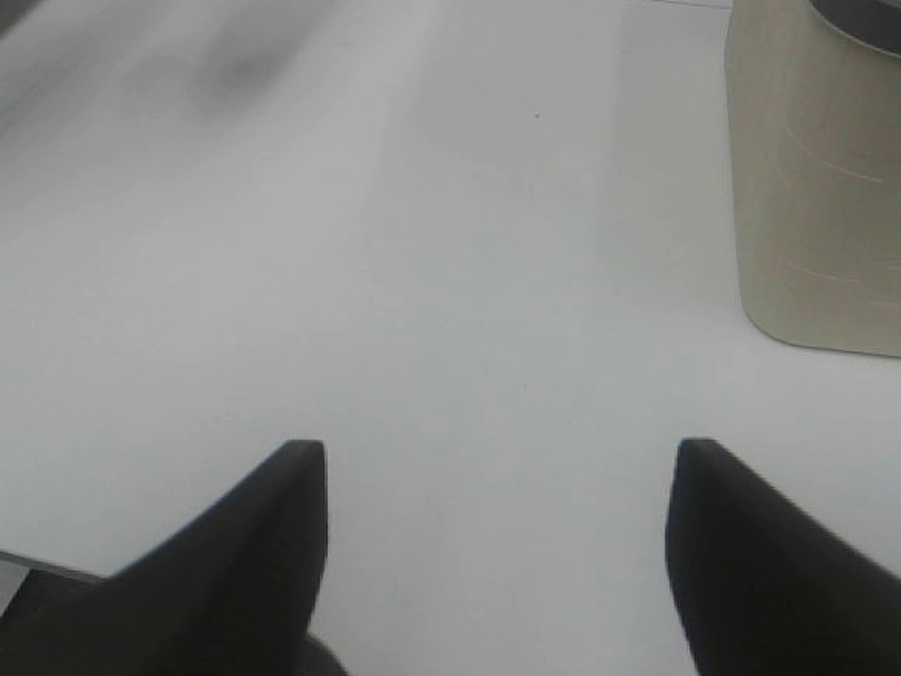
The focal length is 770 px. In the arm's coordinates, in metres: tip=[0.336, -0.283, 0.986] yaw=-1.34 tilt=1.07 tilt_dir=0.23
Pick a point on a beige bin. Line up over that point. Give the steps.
Beige bin: pixel (872, 213)
Going straight down, the gripper lands: below the picture
Gap right in the picture ≈ 0.174 m
Gap up in the picture ≈ 0.199 m
Picture right, in the arm's axes = (cos(yaw), sin(yaw)) = (cos(-1.34), sin(-1.34)) = (0.229, -0.973)
Picture up, in the arm's axes = (-sin(yaw), cos(yaw)) = (0.973, 0.229)
Move = gap right × picture right + gap up × picture up = 0.174 × (0.229, -0.973) + 0.199 × (0.973, 0.229) = (0.233, -0.124) m
New position = tip + move = (0.336, -0.283) + (0.233, -0.124) = (0.569, -0.407) m
Length of the move = √(0.233² + (-0.124)²) = 0.264 m
Lined up already (within 0.02 m)? 0.264 ≥ 0.02, so no
